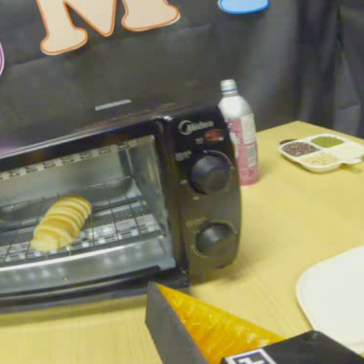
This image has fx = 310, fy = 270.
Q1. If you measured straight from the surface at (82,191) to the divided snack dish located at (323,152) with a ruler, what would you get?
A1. 46.0 centimeters

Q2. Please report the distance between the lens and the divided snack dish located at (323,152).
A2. 56.8 centimeters

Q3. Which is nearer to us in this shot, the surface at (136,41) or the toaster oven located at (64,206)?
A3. The toaster oven located at (64,206)

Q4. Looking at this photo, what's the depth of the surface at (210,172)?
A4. 25.4 centimeters

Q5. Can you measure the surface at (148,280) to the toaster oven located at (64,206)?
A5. 13.1 centimeters

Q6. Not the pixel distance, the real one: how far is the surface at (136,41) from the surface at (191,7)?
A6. 17.6 centimeters

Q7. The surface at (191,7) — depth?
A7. 64.5 centimeters

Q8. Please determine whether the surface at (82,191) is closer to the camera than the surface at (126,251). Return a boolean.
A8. False

